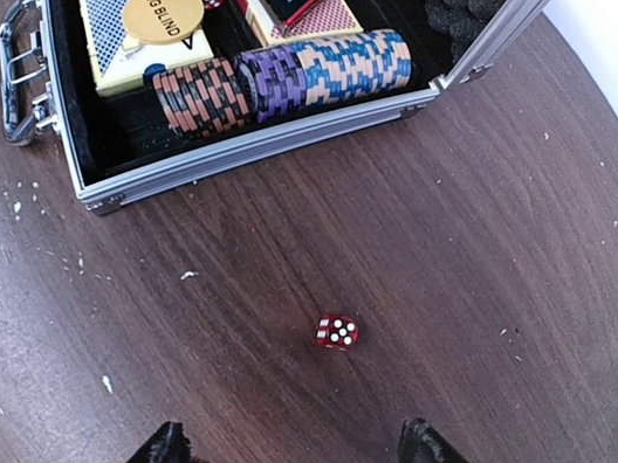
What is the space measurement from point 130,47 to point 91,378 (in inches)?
6.74

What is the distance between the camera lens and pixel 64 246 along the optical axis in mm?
174

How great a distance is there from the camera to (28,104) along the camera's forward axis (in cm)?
18.3

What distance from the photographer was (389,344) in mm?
209

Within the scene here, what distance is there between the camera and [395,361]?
207 mm

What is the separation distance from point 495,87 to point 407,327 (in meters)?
0.208

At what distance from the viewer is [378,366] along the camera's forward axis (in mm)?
204

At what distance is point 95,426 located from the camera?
0.158 meters

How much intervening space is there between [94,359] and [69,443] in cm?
4.7

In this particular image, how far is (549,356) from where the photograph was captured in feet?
0.785

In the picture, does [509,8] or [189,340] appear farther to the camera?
[189,340]

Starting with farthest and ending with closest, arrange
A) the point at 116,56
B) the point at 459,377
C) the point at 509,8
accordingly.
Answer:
the point at 459,377 → the point at 116,56 → the point at 509,8

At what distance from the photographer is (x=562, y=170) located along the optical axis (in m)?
0.285

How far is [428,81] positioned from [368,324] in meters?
0.145

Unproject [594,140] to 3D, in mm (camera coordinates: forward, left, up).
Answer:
(313, -279, 87)

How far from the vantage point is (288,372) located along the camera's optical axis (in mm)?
191

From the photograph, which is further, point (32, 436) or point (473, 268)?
point (473, 268)

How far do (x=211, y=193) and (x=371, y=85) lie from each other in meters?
0.104

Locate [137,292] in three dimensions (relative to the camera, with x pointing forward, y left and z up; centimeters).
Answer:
(18.0, 8.3, -3.0)

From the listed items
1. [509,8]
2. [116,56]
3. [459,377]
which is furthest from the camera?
[459,377]

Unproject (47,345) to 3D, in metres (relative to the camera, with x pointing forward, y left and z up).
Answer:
(0.160, 0.128, -0.057)

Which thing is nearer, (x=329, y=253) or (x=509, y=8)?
(x=509, y=8)

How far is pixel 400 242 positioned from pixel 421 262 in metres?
0.018
